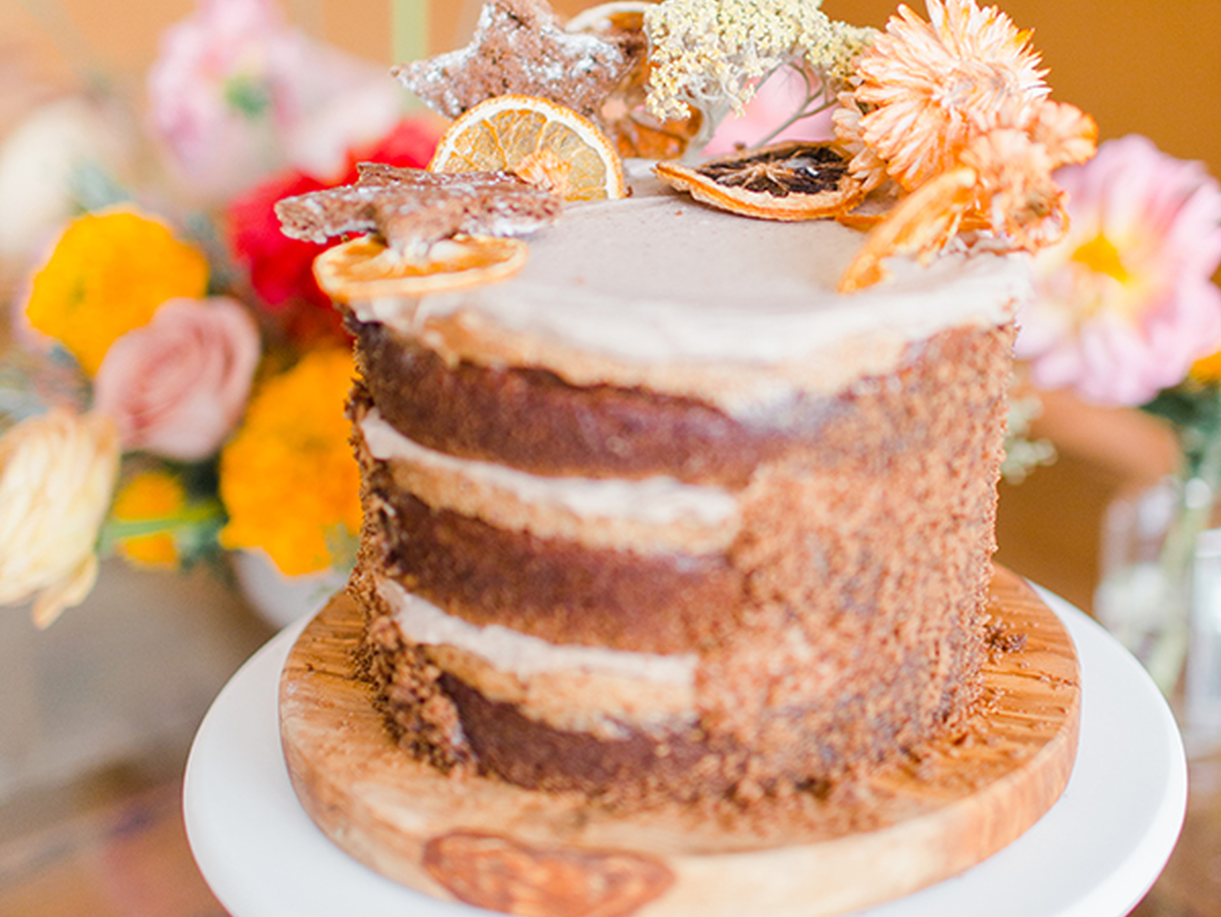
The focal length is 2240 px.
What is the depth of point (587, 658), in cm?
55.4
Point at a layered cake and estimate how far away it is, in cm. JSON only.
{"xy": [680, 417], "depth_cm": 53.0}
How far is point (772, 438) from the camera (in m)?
0.534
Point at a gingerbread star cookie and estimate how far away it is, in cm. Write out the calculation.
Pixel: (521, 58)
Endpoints: (395, 72), (633, 50)
Size in pixels = sqrt((633 - 395)**2 + (72 - 50)**2) = 239 px
Physical size ~ 6.9 cm
Distance from the camera = focal length * physical size / size in pixels = 2240 * 6.9 / 239 = 64.7 cm
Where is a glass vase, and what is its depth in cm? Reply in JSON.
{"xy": [1195, 603], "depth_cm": 84.4}
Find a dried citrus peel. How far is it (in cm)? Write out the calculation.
Pixel: (415, 272)
Endpoints: (317, 276), (523, 256)
Size in pixels = sqrt((523 - 317)**2 + (276 - 256)**2) = 207 px
Physical size ~ 5.1 cm
Distance from the camera = focal length * physical size / size in pixels = 2240 * 5.1 / 207 = 55.2 cm
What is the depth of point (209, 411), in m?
0.742
